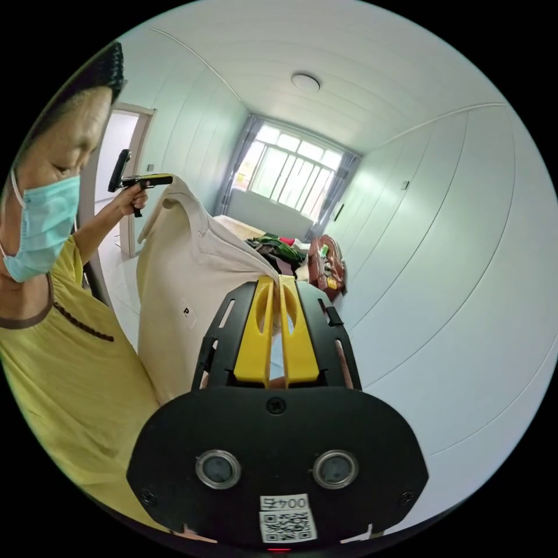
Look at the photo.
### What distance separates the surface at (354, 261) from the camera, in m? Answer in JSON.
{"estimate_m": 2.03}

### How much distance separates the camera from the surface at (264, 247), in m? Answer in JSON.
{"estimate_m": 2.50}

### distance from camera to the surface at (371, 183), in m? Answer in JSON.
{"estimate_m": 2.30}

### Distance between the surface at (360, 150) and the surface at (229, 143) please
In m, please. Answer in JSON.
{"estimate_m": 3.20}

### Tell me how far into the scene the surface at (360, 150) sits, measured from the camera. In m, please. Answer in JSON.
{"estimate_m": 2.89}

